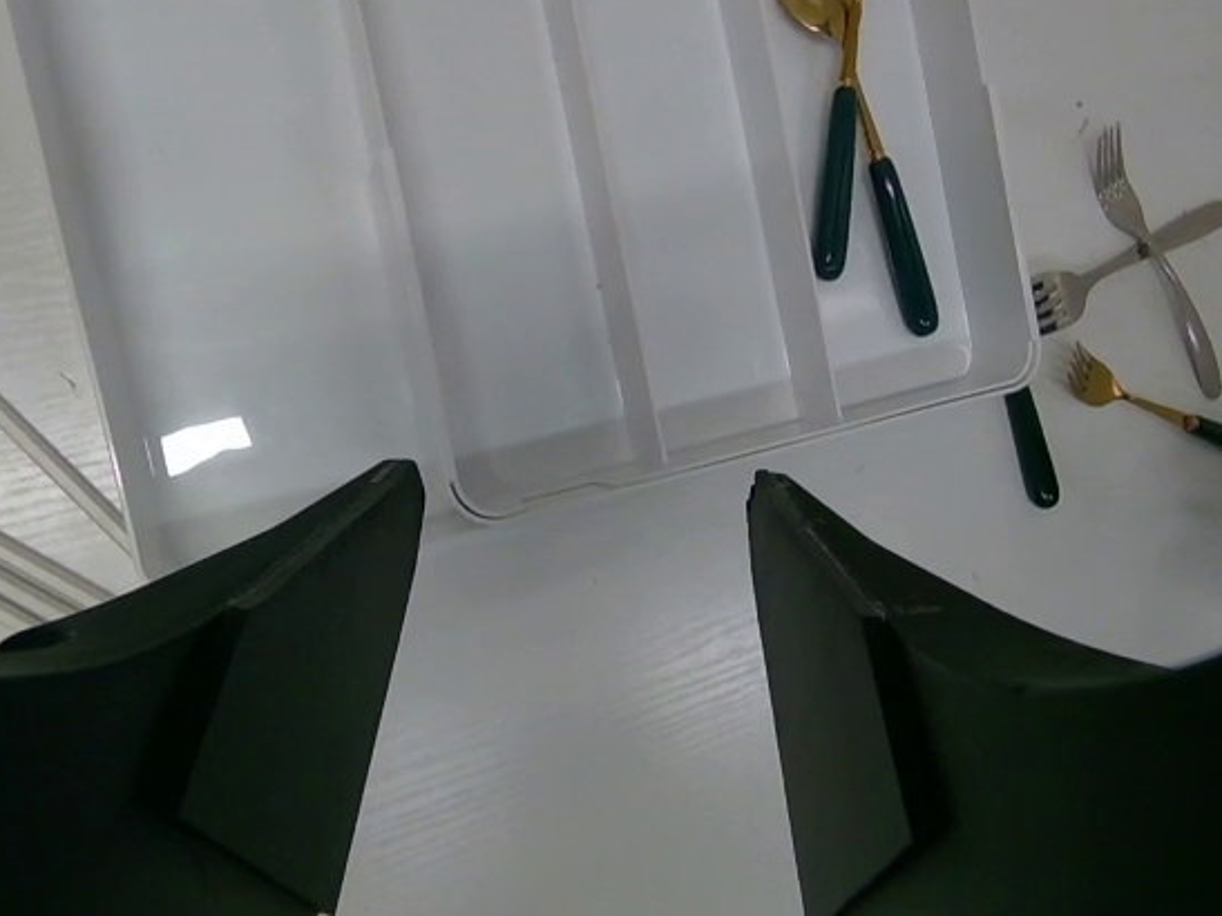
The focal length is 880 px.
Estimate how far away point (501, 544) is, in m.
0.354
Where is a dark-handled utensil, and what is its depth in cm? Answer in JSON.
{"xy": [1033, 456], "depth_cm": 43.4}
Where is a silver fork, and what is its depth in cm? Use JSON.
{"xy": [1118, 199], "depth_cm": 46.0}
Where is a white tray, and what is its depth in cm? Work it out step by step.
Position in the image: (432, 135)
Edge pixels: (58, 216), (970, 36)
Apparent size = √((970 - 58)² + (216 - 36)²) = 930 px
Physical size ≈ 37.7 cm
Distance from the camera = focal length · physical size / apparent size = 880 · 37.7 / 930 = 35.7 cm
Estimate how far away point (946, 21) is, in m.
0.396
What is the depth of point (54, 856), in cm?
6.0
